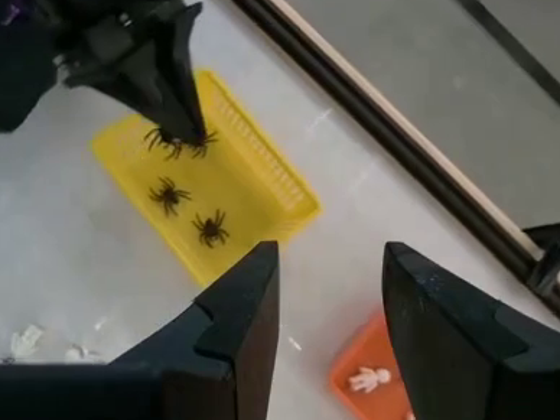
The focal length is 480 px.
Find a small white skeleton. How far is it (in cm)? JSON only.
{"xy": [368, 378], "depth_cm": 39.8}
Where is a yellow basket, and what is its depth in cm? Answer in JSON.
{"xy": [240, 182], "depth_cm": 41.9}
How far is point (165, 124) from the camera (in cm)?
28.4
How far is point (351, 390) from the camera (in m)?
0.40
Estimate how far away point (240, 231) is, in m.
0.41
